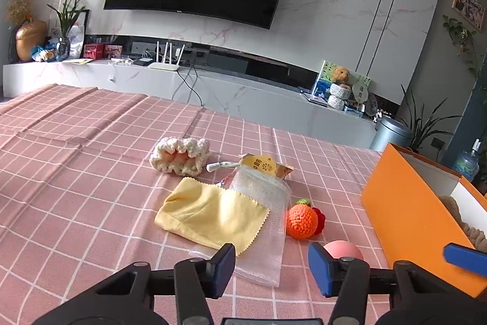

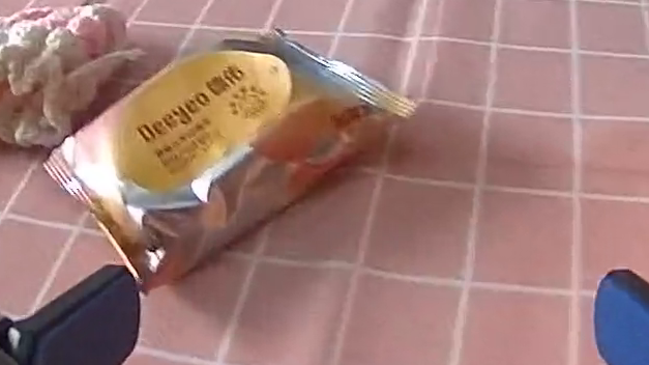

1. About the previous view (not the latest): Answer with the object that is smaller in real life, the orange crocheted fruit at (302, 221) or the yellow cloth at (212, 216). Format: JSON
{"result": "orange crocheted fruit"}
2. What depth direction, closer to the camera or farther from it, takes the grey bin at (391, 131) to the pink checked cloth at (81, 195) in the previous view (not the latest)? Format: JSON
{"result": "closer"}
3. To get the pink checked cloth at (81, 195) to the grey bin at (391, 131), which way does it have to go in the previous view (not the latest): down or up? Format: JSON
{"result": "up"}
